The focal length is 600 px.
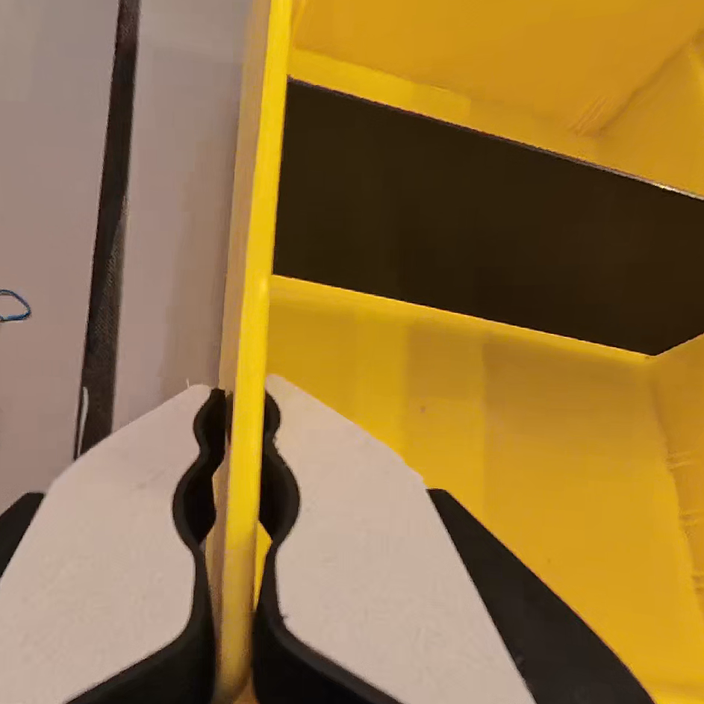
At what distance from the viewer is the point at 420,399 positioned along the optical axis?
229 millimetres

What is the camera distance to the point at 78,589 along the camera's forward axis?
0.068 meters

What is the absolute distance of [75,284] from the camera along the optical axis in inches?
10.93

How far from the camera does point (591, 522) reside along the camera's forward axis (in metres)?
0.234

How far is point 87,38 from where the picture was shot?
1.226 feet

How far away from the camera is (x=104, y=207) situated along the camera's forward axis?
0.315 meters

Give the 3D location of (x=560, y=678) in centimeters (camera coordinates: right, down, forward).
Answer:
(2.2, 3.7, 6.8)

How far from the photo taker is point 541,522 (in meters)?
0.226

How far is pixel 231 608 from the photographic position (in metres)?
0.092

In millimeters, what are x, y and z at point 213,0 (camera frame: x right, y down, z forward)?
(-79, -183, 341)

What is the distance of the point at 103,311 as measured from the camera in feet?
0.939

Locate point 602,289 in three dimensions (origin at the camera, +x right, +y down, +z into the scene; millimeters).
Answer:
(84, -19, 239)
